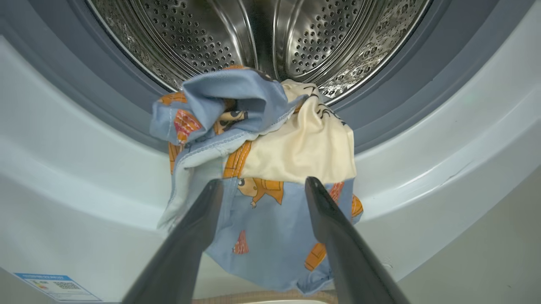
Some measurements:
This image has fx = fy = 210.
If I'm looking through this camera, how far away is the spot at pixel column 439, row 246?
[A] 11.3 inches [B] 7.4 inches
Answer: [A]
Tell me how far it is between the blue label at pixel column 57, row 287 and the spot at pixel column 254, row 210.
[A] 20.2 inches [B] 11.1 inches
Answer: [B]
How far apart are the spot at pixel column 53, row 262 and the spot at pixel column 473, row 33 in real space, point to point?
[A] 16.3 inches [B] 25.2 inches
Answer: [A]
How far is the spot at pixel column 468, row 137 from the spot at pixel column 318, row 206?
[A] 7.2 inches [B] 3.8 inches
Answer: [A]
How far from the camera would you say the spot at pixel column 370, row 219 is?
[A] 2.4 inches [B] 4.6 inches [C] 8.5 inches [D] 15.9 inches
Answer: [C]
